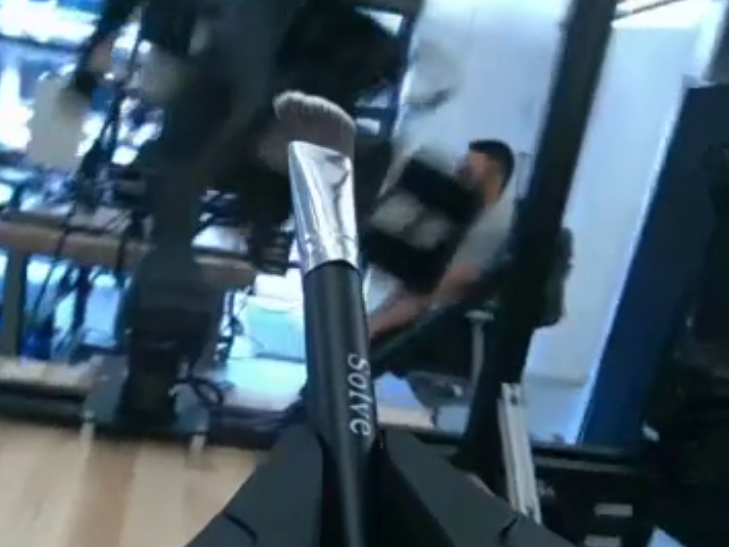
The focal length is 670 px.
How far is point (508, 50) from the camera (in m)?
3.737
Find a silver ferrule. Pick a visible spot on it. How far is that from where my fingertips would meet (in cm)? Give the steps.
Where the fingertips would meet: pixel (354, 464), depth ≈ 11.0 cm
Silver ferrule: pixel (318, 164), depth ≈ 13.8 cm
Ahead = object depth - fingertip depth = 13.8 - 11.0 = 2.8 cm
Right of the fingertips ≈ -0.5 cm
Down from the fingertips ≈ -5.7 cm
Distance = √(ahead² + right² + down²) = √(2.8² + (-0.5)² + (-5.7)²) = 6.4 cm
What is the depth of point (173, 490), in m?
0.572
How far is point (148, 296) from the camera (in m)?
0.612
